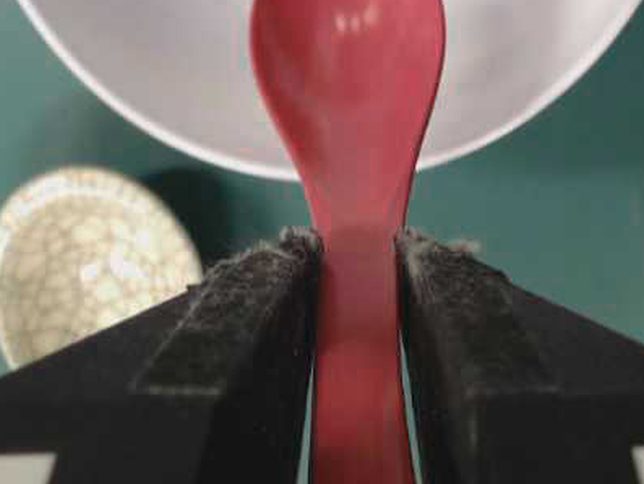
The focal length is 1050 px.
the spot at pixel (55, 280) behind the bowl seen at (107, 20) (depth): 0.067 m
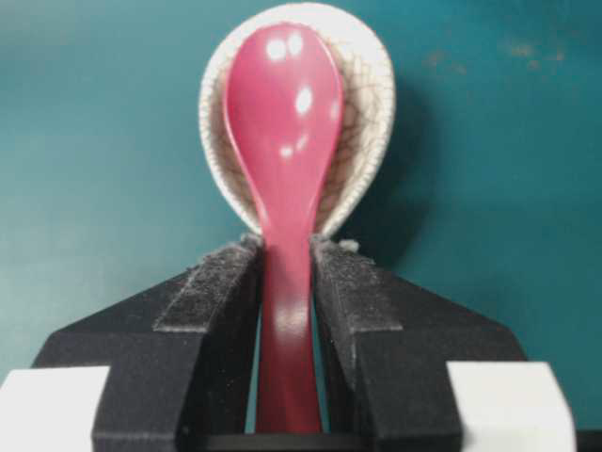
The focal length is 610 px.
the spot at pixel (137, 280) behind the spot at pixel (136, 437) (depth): 0.134 m
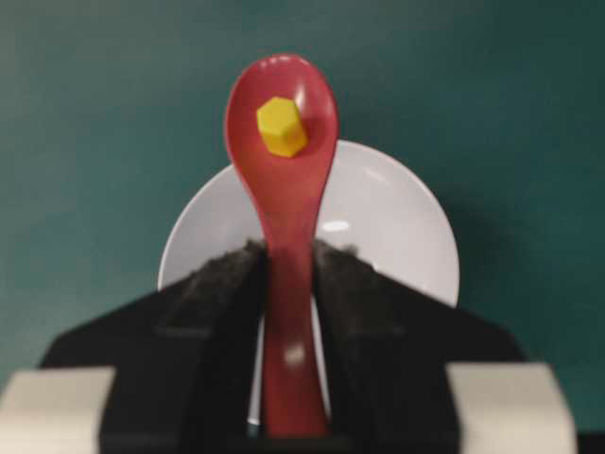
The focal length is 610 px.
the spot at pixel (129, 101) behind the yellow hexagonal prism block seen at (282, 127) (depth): 0.281 m
